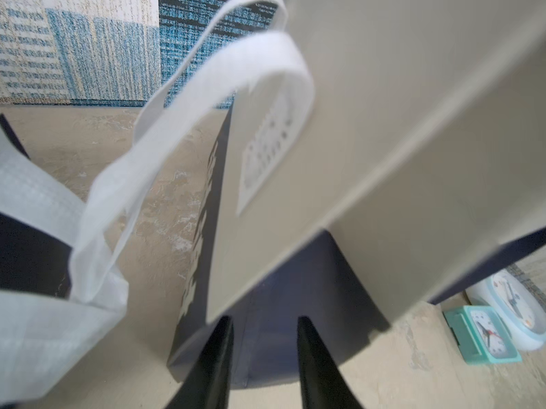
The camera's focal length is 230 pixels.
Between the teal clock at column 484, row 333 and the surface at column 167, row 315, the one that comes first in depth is the surface at column 167, row 315.
